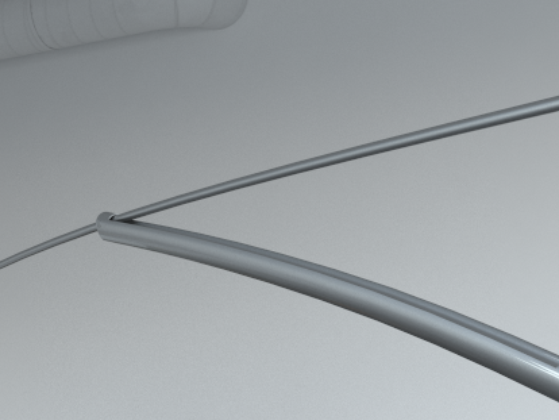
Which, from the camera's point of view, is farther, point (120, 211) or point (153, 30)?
point (120, 211)

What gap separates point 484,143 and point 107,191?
6.17 feet

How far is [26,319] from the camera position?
610 centimetres

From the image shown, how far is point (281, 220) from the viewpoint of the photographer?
5574 millimetres

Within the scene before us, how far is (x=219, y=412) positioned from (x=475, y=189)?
163cm

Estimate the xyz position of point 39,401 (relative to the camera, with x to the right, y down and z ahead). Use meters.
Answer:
(-1.23, 0.98, 6.08)

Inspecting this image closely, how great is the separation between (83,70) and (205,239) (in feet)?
16.3

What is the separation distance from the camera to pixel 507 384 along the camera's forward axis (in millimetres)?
5201

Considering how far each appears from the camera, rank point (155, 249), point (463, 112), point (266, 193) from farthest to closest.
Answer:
1. point (266, 193)
2. point (463, 112)
3. point (155, 249)

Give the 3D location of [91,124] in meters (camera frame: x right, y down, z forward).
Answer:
(-0.94, -0.42, 5.94)

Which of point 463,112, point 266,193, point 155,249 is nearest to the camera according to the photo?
point 155,249

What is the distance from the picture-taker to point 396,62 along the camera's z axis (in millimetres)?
5362

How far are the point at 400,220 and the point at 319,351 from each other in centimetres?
72

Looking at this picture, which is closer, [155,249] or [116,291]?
[155,249]

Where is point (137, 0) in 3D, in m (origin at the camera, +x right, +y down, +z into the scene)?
(-0.63, -0.93, 5.36)

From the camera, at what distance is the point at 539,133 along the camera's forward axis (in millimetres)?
5139

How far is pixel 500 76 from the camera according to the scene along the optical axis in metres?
5.20

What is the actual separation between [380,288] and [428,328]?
79mm

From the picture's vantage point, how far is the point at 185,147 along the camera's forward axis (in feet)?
18.9

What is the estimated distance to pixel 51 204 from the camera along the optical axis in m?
6.03

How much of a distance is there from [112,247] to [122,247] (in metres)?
0.05

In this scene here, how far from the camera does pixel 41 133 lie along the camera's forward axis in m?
6.05
